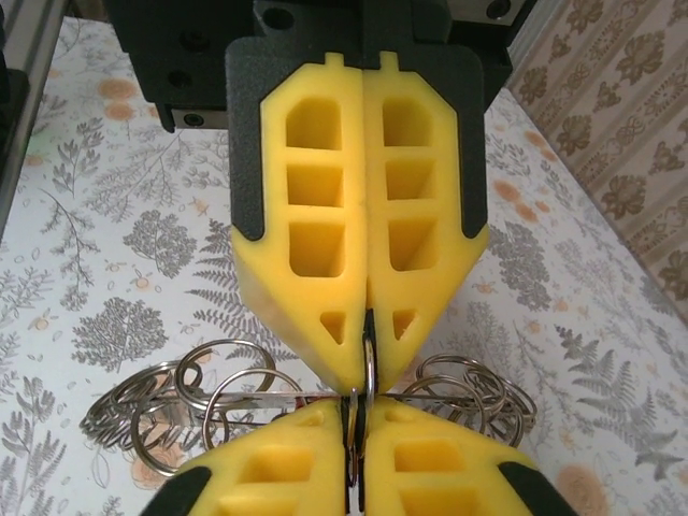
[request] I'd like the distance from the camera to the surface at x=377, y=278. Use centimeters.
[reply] I'd estimate 8.0 centimeters.
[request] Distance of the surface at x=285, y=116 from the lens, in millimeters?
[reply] 78 millimeters.
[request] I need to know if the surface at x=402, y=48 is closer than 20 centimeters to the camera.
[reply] Yes
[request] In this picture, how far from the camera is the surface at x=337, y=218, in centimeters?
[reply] Depth: 7.8 centimeters.
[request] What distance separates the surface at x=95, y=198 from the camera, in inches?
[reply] I'd say 14.7 inches.
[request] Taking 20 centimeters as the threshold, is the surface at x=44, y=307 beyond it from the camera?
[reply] Yes
